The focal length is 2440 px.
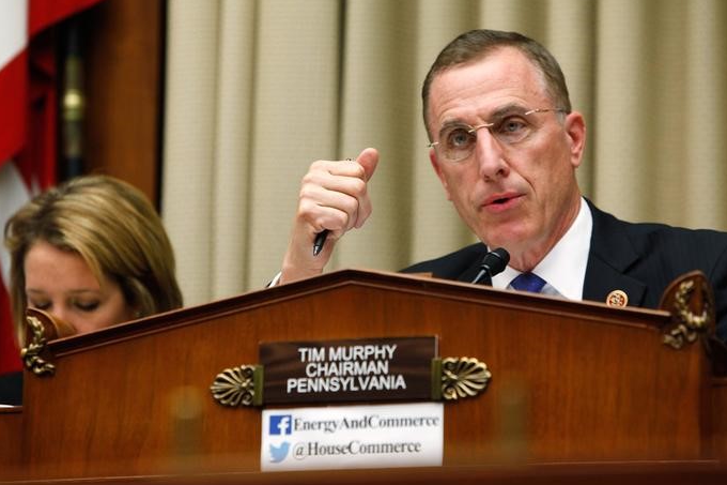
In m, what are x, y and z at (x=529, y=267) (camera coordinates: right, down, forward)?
(0.35, 0.05, 5.13)

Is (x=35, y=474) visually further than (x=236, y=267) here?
No

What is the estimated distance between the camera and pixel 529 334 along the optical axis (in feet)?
9.68

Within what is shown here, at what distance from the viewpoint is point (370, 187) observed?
6591 mm

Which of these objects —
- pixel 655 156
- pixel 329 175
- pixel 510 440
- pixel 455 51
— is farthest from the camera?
pixel 655 156

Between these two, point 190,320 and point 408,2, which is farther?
point 408,2

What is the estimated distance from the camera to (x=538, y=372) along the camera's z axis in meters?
2.93

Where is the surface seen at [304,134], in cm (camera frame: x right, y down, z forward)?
(-16, -29, 665)

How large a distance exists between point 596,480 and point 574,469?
0.09 feet

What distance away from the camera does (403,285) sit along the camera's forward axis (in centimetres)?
307

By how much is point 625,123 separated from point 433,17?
71cm

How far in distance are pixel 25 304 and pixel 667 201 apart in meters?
1.70

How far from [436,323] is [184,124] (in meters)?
3.91

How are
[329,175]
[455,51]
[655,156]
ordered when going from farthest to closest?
[655,156]
[455,51]
[329,175]

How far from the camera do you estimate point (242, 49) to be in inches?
269

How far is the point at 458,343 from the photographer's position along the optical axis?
118 inches

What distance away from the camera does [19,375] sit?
5.73 meters

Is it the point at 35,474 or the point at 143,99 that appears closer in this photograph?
the point at 35,474

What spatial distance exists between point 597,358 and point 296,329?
0.42 meters

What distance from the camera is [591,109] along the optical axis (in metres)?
6.44

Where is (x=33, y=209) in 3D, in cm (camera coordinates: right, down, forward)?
(-80, -8, 588)

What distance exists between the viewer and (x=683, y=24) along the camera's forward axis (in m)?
6.47

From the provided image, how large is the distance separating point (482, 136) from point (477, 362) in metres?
2.13
